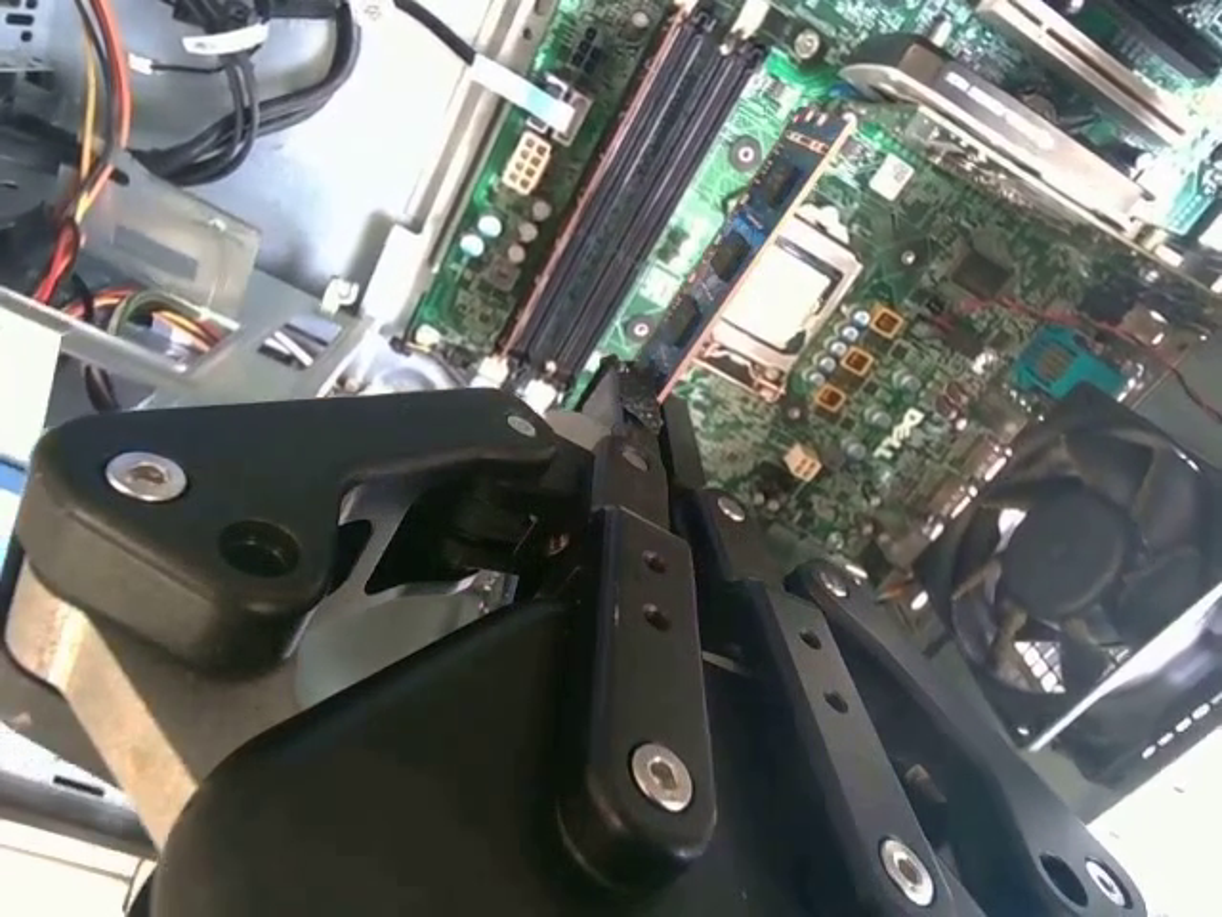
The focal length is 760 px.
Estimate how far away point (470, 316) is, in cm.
29.7
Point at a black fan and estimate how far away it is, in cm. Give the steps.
Position in the image: (1089, 554)
Edge pixels: (959, 647), (1185, 452)
Size in pixels = √((1185 − 959)² + (647 − 452)²) = 298 px
Physical size ≈ 9.0 cm
Distance from the camera = focal length × physical size ÷ size in pixels = 760 × 9.0 ÷ 298 = 23.0 cm
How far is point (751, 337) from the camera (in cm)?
29.8
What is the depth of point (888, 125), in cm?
25.1
